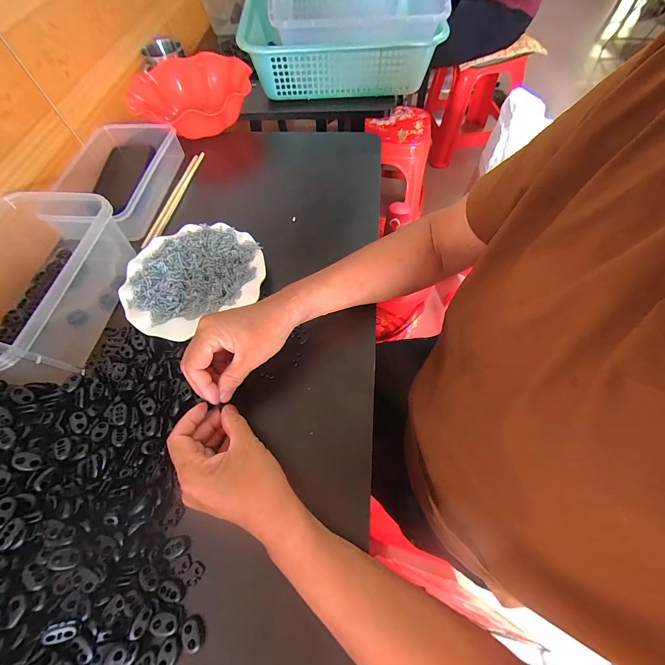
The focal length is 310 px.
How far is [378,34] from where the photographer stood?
0.535 metres

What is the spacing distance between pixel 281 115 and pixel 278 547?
74.8cm

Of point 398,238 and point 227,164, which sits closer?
point 398,238

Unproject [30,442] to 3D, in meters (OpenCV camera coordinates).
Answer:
(-0.274, 0.100, 0.280)

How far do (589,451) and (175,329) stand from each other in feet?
1.322

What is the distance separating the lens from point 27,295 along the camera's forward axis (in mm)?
432

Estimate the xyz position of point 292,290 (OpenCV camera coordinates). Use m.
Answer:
(-0.042, -0.044, 0.325)

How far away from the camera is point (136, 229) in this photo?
1.566 feet

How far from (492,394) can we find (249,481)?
214 mm

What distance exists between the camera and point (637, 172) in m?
0.179

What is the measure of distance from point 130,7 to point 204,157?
442 mm

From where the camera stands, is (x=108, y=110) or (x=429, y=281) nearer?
(x=429, y=281)

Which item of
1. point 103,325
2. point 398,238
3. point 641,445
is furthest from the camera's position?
point 103,325

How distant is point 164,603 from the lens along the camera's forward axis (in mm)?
260

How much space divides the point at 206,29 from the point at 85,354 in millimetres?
1103

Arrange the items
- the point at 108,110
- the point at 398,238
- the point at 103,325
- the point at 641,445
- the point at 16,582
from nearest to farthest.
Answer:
the point at 641,445, the point at 16,582, the point at 398,238, the point at 103,325, the point at 108,110

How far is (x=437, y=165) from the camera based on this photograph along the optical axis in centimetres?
167.6

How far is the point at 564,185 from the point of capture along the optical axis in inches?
8.60

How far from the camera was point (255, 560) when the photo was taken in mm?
290

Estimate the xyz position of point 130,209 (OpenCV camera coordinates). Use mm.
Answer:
(-297, -181, 456)

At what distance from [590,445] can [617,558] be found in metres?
0.051

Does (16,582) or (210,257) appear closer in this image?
(16,582)

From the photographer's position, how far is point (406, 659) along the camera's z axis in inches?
7.91
